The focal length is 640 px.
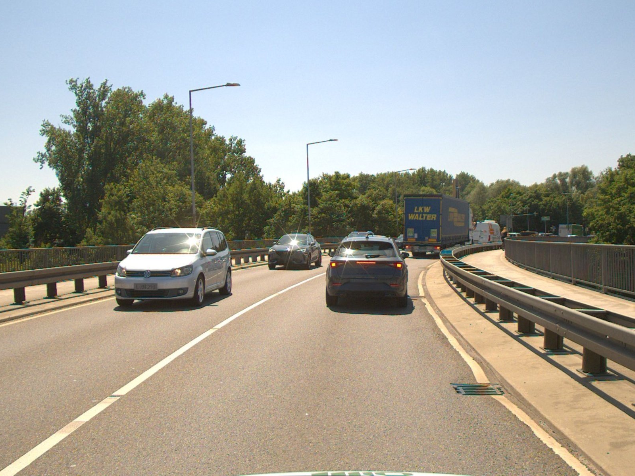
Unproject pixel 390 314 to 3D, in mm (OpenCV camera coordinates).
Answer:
(1411, 1400, 12310)

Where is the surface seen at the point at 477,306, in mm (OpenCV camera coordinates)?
(3056, 1245, 12197)

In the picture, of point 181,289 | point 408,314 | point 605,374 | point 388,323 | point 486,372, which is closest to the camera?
point 605,374

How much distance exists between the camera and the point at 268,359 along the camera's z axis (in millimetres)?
7790

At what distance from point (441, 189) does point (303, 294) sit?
2735cm

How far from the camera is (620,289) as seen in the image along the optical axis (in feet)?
41.3

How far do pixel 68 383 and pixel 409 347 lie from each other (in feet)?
14.3

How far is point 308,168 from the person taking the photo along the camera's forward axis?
53.2 metres

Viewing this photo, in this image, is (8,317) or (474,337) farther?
(8,317)

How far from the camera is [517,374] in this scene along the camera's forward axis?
6677 millimetres

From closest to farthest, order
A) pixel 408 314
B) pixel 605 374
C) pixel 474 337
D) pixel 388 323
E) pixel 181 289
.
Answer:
1. pixel 605 374
2. pixel 474 337
3. pixel 388 323
4. pixel 408 314
5. pixel 181 289

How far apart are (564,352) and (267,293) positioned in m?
9.97

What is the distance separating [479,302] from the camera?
12.9 m

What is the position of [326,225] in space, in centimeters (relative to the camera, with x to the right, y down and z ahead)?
(106, -151, 7744)

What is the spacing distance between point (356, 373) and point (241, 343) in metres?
2.34

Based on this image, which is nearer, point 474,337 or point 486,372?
point 486,372

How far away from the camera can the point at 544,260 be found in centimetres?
1948

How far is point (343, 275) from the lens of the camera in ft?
41.1

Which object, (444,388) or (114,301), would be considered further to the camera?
(114,301)

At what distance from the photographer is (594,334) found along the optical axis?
18.7 ft

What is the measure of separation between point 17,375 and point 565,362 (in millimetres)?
5926

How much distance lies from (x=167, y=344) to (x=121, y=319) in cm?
314

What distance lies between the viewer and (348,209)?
76408mm
